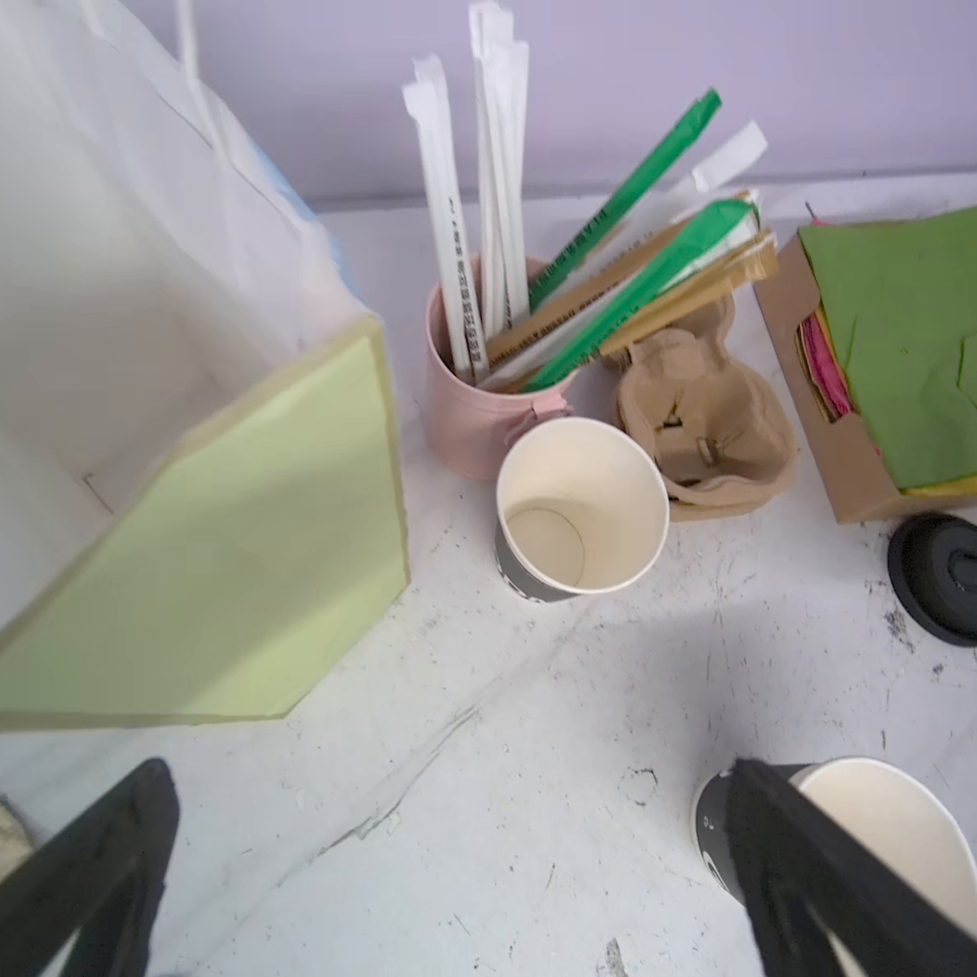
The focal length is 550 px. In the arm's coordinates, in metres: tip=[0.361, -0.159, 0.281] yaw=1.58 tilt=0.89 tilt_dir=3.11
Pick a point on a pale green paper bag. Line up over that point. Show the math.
Pale green paper bag: at (247, 571)
Where the gripper would land: (428, 763)
Offset right in the image ≈ -0.057 m
Offset up in the image ≈ 0.052 m
Image right, in the arm's axes = (cos(yaw), sin(yaw)) = (cos(1.58), sin(1.58)) = (-0.009, 1.000)
Image up, in the arm's axes = (-sin(yaw), cos(yaw)) = (-1.000, -0.009)
Move = offset right × image right + offset up × image up = -0.057 × (-0.009, 1.000) + 0.052 × (-1.000, -0.009) = (-0.051, -0.057) m
Goal = tip + move = (0.361, -0.159) + (-0.051, -0.057) = (0.310, -0.216) m
Length of the move = √((-0.051)² + (-0.057)²) = 0.076 m
Lined up before moving (within 0.02 m)? 0.076 ≥ 0.02, so no
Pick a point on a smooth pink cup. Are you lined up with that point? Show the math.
Smooth pink cup: at (475, 422)
Where the gripper would land: (428, 763)
Offset right in the image ≈ 0.024 m
Offset up in the image ≈ 0.170 m
Image right, in the arm's axes = (cos(yaw), sin(yaw)) = (cos(1.58), sin(1.58)) = (-0.009, 1.000)
Image up, in the arm's axes = (-sin(yaw), cos(yaw)) = (-1.000, -0.009)
Move = offset right × image right + offset up × image up = 0.024 × (-0.009, 1.000) + 0.170 × (-1.000, -0.009) = (-0.170, 0.022) m
Goal = tip + move = (0.361, -0.159) + (-0.170, 0.022) = (0.191, -0.137) m
Length of the move = √((-0.170)² + 0.022²) = 0.171 m
Lined up (within 0.02 m)? 0.171 ≥ 0.02, so no
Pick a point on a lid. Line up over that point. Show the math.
Lid: at (957, 578)
Where the gripper would land: (428, 763)
Offset right in the image ≈ 0.363 m
Offset up in the image ≈ 0.104 m
Image right, in the arm's axes = (cos(yaw), sin(yaw)) = (cos(1.58), sin(1.58)) = (-0.009, 1.000)
Image up, in the arm's axes = (-sin(yaw), cos(yaw)) = (-1.000, -0.009)
Move = offset right × image right + offset up × image up = 0.363 × (-0.009, 1.000) + 0.104 × (-1.000, -0.009) = (-0.107, 0.362) m
Goal = tip + move = (0.361, -0.159) + (-0.107, 0.362) = (0.254, 0.203) m
Length of the move = √((-0.107)² + 0.362²) = 0.377 m
Lined up before moving (within 0.02 m)? 0.377 ≥ 0.02, so no
